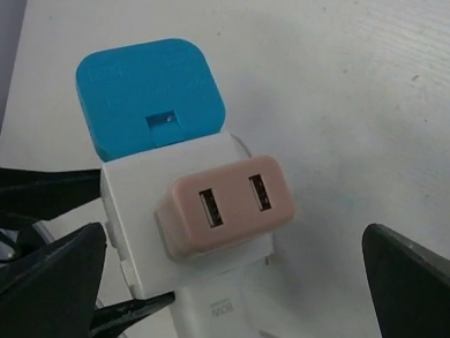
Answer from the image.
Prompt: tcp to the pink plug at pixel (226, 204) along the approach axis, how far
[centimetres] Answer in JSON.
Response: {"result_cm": 1.0}

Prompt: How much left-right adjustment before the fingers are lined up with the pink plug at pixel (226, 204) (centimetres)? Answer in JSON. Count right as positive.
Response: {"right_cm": -0.2}

